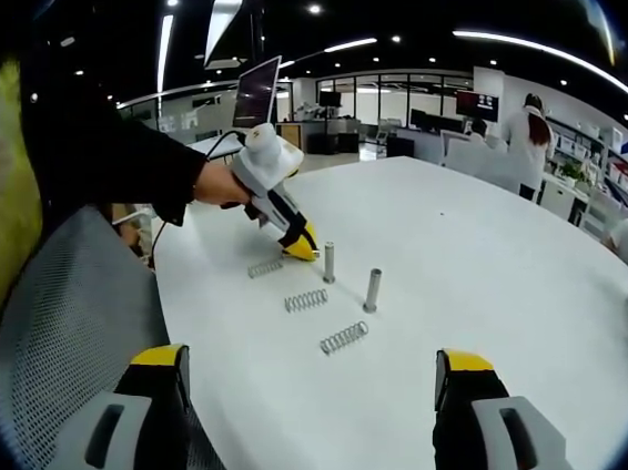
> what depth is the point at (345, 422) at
6.0 in
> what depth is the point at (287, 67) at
201.9 in
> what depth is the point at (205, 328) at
9.6 in
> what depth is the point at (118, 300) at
8.4 in
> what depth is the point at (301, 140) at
190.7 in
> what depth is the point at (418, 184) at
28.3 in
